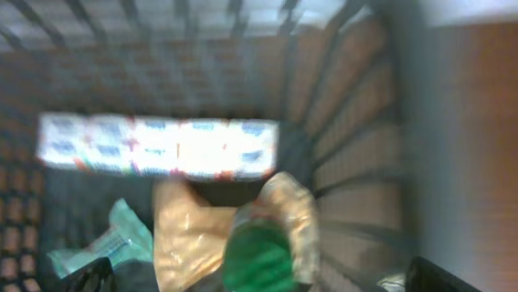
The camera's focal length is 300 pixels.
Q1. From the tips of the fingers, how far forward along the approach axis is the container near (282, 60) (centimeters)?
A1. 21 centimeters or so.

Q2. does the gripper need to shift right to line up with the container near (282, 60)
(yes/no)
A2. yes

